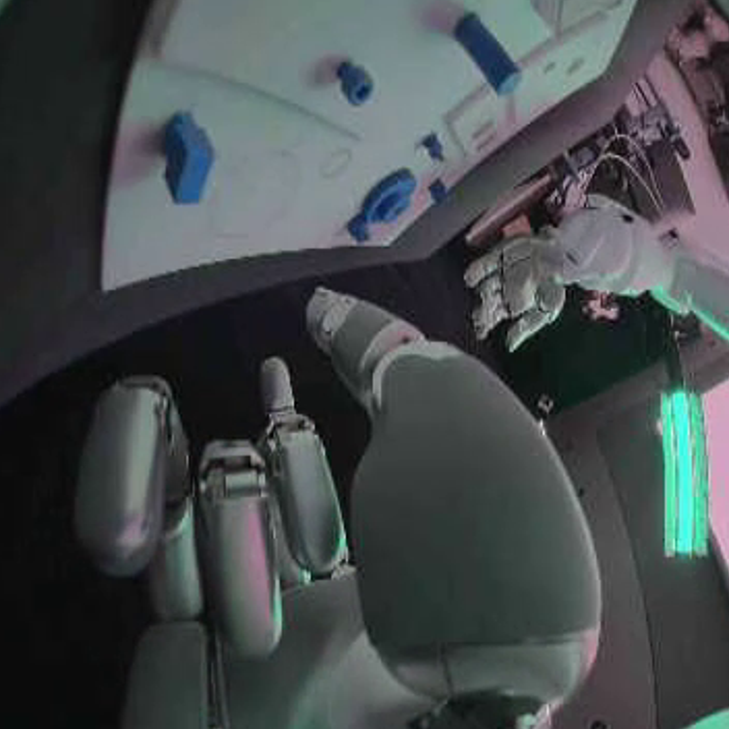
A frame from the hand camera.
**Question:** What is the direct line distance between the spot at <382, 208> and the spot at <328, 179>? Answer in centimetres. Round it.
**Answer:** 8 cm.

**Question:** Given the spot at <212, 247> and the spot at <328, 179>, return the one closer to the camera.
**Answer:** The spot at <212, 247>.

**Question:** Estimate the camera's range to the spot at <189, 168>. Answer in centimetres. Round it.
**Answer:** 8 cm.

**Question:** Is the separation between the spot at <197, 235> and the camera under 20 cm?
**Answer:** Yes.

